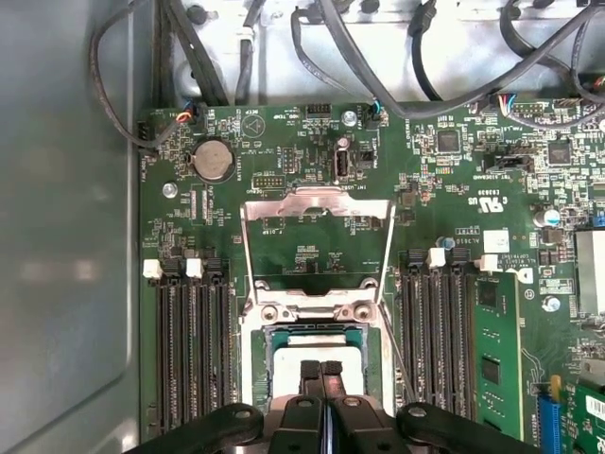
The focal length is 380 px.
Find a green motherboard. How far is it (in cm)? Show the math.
Location: (490, 196)
Edges: (144, 273), (578, 280)
Apparent size = sqrt((578 - 144)^2 + (280 - 273)^2) = 434 px
Physical size ≈ 21.7 cm
Distance from the camera = focal length * physical size / apparent size = 380 * 21.7 / 434 = 19.0 cm
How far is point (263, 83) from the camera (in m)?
0.214
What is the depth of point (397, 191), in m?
0.195
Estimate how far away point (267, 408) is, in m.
0.188
